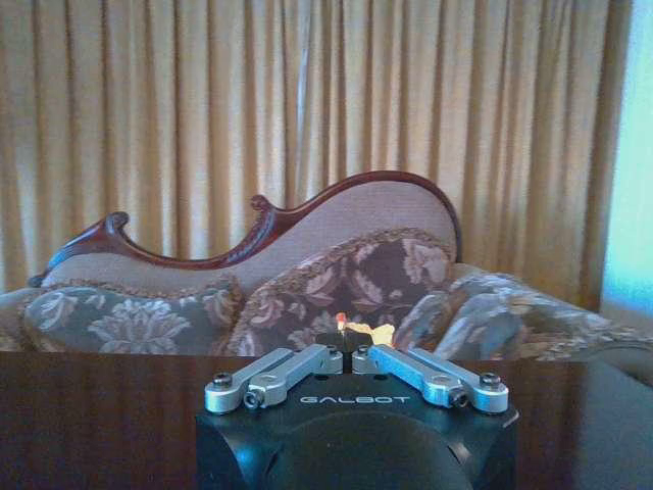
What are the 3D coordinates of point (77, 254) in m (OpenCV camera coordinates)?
(-0.963, 0.026, 1.554)

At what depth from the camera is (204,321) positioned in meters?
1.332

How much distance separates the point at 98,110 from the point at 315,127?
3.615 ft

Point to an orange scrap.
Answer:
[359, 329]

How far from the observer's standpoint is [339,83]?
203.6 cm

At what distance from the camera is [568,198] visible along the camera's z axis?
2.142m

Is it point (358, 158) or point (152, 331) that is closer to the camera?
point (152, 331)

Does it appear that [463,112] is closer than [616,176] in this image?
No

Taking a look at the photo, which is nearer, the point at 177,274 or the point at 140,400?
the point at 140,400

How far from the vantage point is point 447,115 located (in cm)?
208.0

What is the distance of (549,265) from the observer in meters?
2.178

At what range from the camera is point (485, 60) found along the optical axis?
6.736 ft

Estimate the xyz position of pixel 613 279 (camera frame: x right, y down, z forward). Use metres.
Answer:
(1.252, 0.134, 1.702)

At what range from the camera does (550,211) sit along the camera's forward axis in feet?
7.089

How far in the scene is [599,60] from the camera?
202.7 centimetres

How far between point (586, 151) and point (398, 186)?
4.065 feet

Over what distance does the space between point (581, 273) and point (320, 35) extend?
72.98 inches

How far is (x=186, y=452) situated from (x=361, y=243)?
3.628 feet
